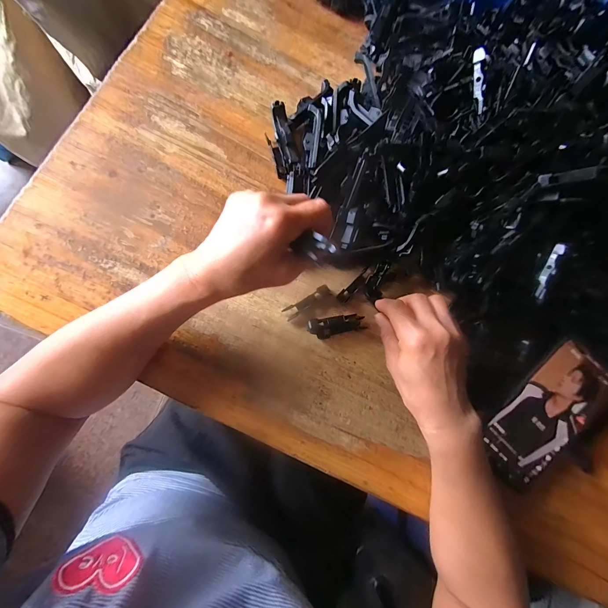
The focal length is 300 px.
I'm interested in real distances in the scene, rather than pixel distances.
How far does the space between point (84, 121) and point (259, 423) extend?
37.1 cm

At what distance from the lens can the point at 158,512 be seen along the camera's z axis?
0.339 meters

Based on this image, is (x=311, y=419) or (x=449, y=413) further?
(x=311, y=419)

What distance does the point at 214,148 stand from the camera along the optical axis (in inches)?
13.32

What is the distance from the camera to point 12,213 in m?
0.310

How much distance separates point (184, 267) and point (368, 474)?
0.266 meters

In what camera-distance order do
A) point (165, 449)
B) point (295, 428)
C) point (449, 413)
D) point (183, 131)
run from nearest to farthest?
1. point (449, 413)
2. point (295, 428)
3. point (183, 131)
4. point (165, 449)

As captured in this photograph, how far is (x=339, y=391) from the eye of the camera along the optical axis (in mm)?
318

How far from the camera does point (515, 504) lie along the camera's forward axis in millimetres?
308

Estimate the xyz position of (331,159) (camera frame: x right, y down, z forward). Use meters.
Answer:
(0.028, -0.149, 0.312)

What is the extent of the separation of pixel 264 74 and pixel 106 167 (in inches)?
8.22

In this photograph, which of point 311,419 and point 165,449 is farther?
point 165,449

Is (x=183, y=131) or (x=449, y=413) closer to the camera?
(x=449, y=413)

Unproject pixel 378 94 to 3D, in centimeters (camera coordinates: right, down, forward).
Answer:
(8.5, -23.9, 34.7)

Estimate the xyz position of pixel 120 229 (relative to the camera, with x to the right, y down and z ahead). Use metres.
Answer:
(-0.190, -0.077, 0.314)

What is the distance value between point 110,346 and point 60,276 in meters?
0.126

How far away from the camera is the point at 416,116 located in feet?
0.956

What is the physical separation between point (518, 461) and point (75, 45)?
912mm

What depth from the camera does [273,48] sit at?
362 millimetres

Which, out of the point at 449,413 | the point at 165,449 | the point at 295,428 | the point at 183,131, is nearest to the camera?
the point at 449,413

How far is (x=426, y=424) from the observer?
10.29 inches

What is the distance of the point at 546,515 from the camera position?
318mm

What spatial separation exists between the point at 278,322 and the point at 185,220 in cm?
14.7
